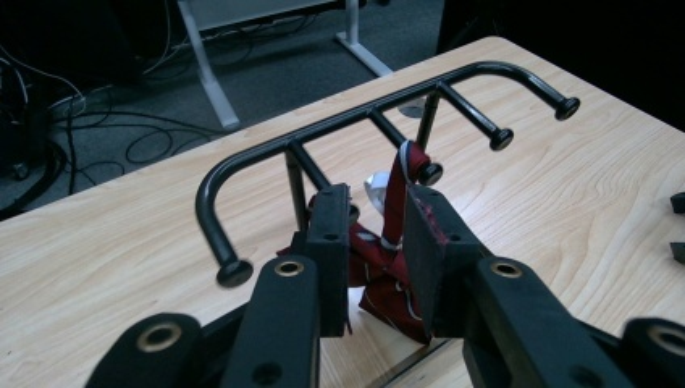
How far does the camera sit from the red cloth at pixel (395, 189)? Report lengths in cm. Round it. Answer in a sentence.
The z-distance from the camera to the red cloth at pixel (395, 189) is 17 centimetres.
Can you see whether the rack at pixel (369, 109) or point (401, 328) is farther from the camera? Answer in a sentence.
In this photo, of the rack at pixel (369, 109) and point (401, 328), the more distant one is point (401, 328).
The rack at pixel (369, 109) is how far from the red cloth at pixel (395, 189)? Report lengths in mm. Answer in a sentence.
The real-world distance between the red cloth at pixel (395, 189) and the rack at pixel (369, 109) is approximately 43 millimetres.
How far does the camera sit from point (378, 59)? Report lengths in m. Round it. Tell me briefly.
The distance between the lens and point (378, 59) is 1.76 metres.
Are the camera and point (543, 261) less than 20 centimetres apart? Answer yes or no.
no
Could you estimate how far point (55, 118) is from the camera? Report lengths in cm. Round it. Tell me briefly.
Measured from the camera, point (55, 118) is 146 centimetres away.
